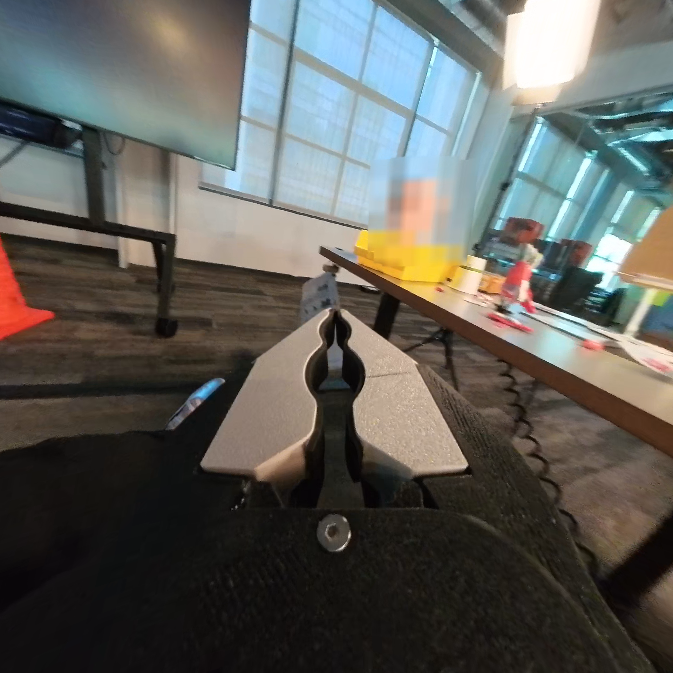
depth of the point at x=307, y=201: 3.26 m.
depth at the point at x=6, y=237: 2.35 m.
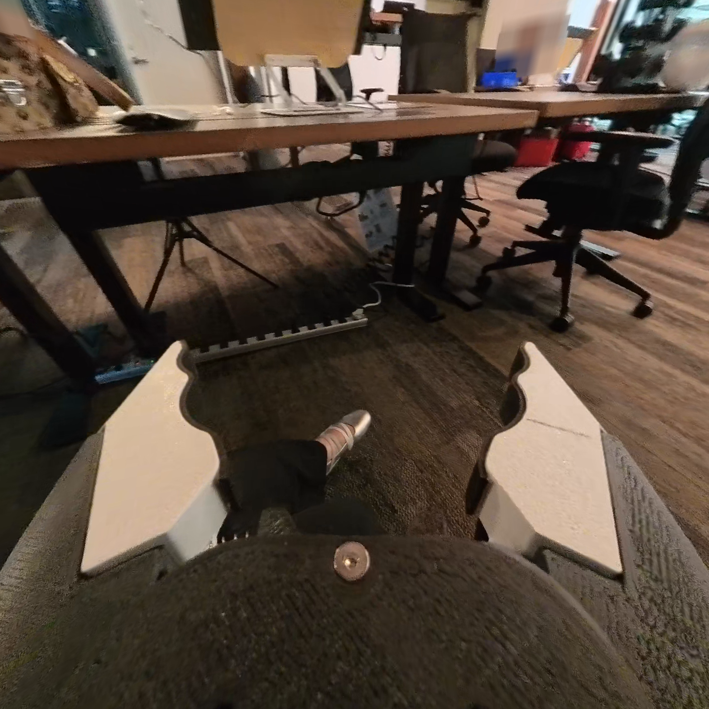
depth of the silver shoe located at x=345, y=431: 0.75 m.
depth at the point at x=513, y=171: 3.36 m.
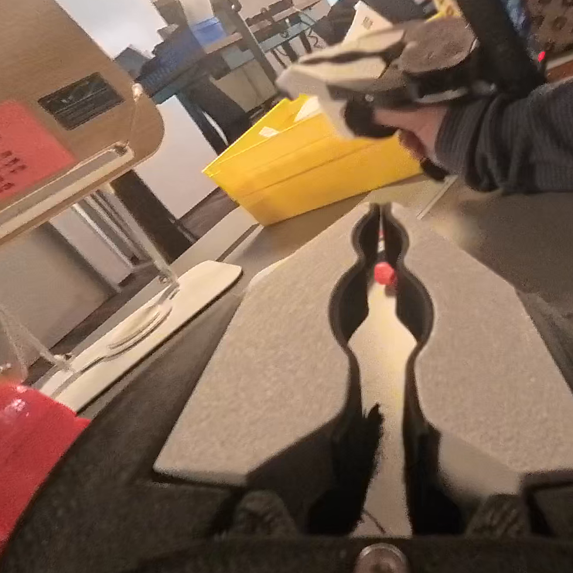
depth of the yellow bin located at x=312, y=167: 0.52 m.
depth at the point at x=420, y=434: 0.07 m.
